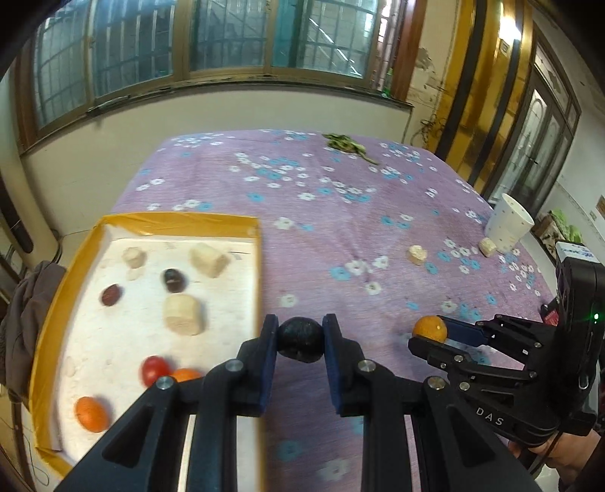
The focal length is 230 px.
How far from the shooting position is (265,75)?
0.963 m

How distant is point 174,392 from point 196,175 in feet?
1.377

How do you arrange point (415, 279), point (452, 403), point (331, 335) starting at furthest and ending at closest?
point (415, 279) → point (331, 335) → point (452, 403)

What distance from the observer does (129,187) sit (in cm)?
35.6

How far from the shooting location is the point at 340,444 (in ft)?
0.491

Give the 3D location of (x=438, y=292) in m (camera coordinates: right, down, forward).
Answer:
(0.188, 0.043, 0.271)

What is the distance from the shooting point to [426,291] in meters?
0.271

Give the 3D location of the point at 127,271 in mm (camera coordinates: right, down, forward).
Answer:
(-209, 14, 228)

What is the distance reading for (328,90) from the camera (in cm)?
101.2

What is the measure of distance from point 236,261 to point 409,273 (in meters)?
0.224

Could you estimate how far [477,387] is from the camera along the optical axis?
0.091 meters

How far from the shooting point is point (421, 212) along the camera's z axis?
0.395 m

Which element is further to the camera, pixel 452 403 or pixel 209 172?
pixel 209 172

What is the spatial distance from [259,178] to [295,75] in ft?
3.504

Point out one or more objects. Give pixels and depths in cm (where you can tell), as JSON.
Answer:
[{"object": "dark round fruit", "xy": [300, 341], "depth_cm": 10.6}, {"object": "orange", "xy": [430, 329], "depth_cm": 15.9}, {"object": "white spotted cup", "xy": [508, 227]}]

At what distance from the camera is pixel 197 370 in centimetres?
17.8

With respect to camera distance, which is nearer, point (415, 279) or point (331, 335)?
point (331, 335)

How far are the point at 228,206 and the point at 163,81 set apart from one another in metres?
1.211
